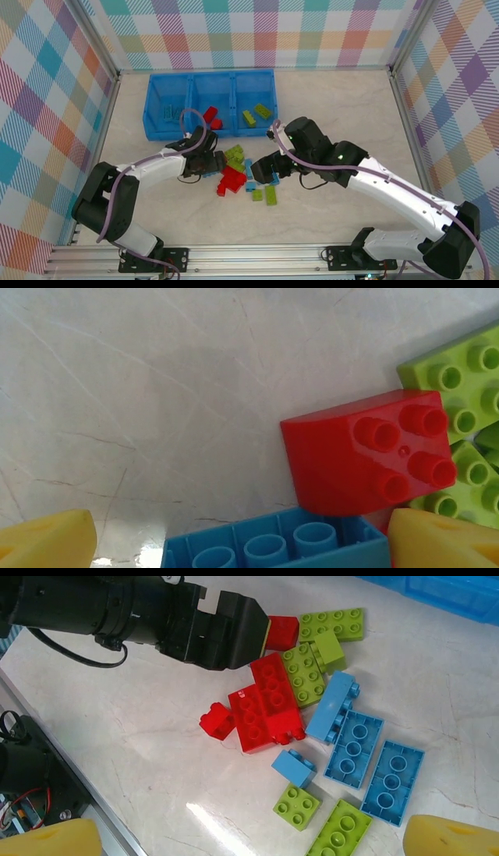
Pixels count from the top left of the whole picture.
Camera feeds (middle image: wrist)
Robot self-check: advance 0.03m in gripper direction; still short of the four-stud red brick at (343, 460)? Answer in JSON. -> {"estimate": false}
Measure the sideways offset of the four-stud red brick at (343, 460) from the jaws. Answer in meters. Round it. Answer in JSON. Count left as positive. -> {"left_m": -0.03}
